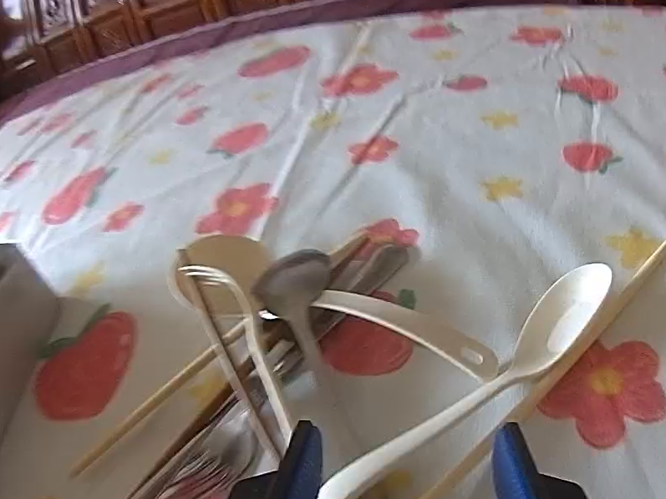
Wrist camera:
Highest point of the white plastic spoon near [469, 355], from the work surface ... 2.3 cm.
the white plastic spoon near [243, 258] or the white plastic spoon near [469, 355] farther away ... The white plastic spoon near [243, 258].
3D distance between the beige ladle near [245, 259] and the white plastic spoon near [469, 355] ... 12.8 cm.
